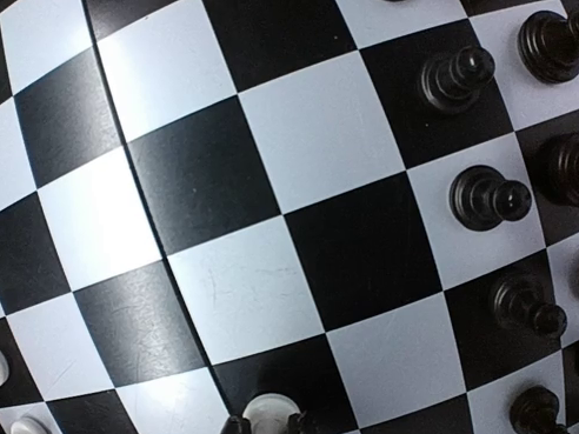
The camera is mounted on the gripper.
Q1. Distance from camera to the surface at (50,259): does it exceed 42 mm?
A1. yes

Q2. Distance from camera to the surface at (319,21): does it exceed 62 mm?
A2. yes

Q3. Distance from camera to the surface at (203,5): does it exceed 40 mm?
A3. yes

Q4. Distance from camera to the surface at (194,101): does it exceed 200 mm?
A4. no

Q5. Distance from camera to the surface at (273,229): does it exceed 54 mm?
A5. yes

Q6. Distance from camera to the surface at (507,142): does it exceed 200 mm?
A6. no

